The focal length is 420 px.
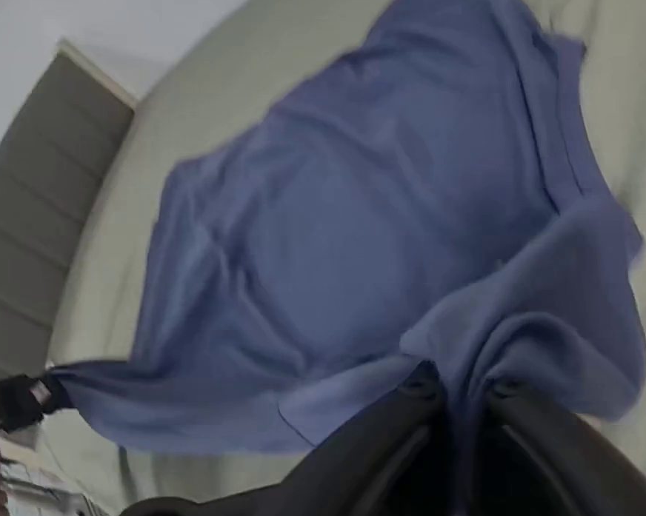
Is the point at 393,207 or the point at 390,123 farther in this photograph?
the point at 390,123

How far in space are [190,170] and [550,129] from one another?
0.55 metres

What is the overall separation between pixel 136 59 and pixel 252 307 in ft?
4.17

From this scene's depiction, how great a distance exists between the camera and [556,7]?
0.994 feet

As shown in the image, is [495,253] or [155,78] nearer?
[495,253]

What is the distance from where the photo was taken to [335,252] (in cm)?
36.4

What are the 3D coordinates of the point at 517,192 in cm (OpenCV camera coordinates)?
(13.1, -4.3, 26.1)

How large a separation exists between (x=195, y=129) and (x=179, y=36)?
65.8 centimetres

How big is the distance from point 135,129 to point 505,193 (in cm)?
121.9

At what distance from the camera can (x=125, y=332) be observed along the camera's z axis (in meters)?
0.64

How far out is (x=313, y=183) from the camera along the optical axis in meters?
0.42

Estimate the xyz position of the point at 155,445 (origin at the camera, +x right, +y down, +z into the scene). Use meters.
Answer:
(-0.184, 0.194, 0.406)

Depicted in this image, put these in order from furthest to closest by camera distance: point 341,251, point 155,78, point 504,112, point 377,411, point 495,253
point 155,78
point 341,251
point 504,112
point 495,253
point 377,411

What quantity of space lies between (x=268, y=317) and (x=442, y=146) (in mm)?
217

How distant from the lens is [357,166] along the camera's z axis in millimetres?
382

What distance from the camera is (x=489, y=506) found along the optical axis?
0.09m

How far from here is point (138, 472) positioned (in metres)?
0.49

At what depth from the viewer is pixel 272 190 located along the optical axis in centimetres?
46.2

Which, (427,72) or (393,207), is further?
(427,72)

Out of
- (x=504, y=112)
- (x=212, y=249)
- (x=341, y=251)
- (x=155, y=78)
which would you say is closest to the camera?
(x=504, y=112)

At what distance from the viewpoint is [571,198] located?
0.740 feet

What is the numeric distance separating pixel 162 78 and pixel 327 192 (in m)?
1.22

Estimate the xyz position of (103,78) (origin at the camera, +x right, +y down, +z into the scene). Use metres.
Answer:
(-0.832, -0.579, 1.333)
